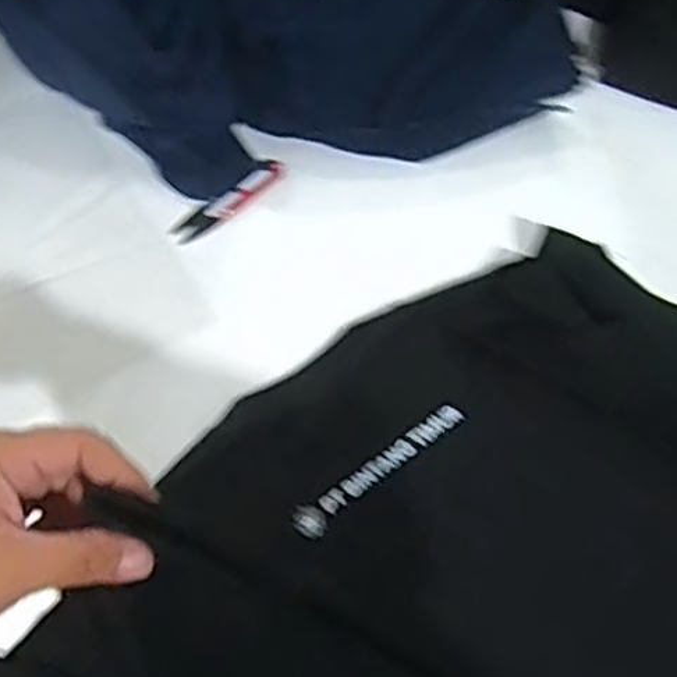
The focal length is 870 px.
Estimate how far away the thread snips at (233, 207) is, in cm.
78.2
